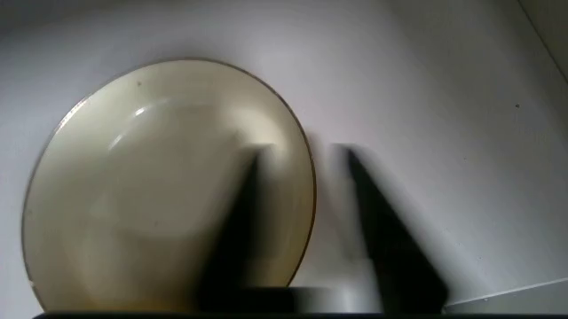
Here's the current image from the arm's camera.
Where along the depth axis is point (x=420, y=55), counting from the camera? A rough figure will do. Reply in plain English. Looks like 16 cm.
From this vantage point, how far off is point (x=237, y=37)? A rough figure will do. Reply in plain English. Estimated at 18 cm.
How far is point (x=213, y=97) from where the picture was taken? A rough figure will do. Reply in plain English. Looks like 15 cm.
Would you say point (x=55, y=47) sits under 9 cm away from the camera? No.
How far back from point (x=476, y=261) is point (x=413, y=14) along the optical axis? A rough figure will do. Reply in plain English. My estimate is 4 cm.
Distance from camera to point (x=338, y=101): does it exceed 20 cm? No.
